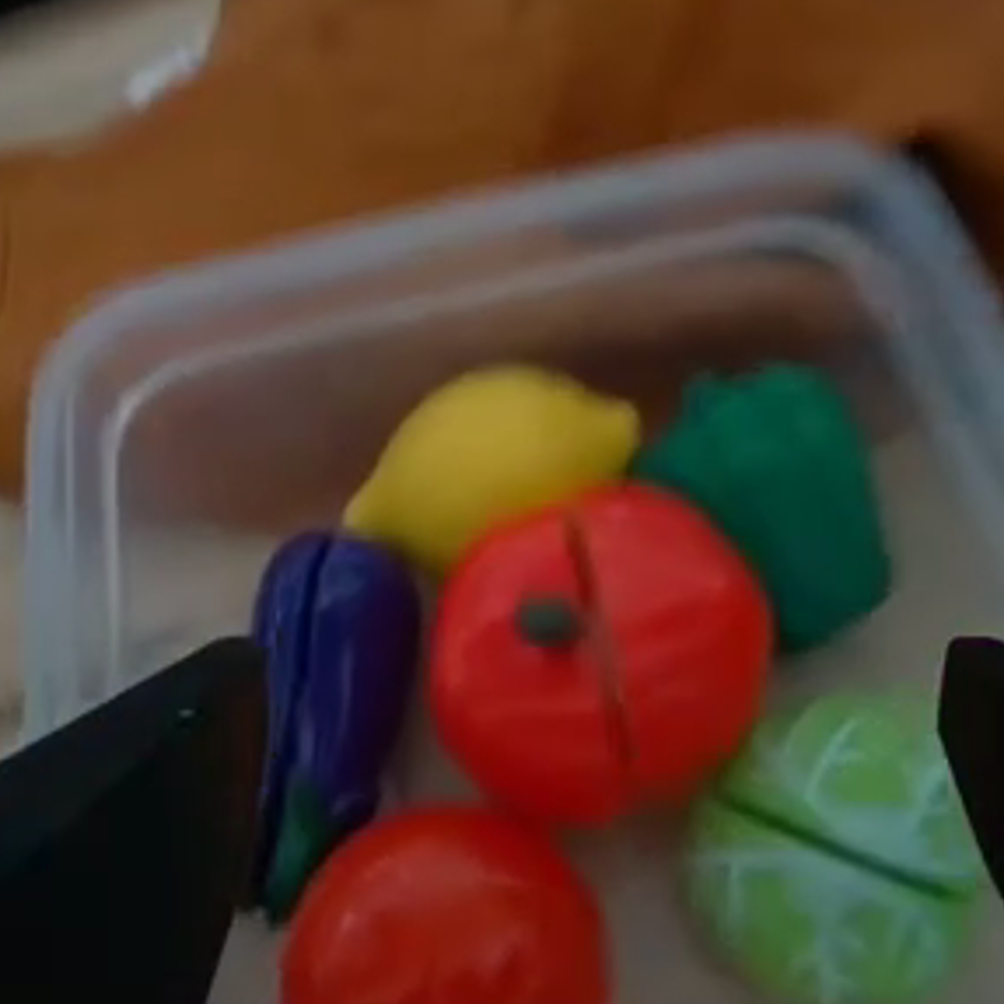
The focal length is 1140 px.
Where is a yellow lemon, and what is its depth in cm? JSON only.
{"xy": [512, 439], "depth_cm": 22.1}
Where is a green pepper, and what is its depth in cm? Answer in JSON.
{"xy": [760, 446], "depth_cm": 21.1}
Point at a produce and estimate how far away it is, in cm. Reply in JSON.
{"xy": [606, 620], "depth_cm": 18.2}
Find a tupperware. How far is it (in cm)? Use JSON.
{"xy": [767, 250], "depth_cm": 22.7}
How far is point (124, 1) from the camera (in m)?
0.372
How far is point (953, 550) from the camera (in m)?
0.247
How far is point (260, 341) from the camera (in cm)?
22.4
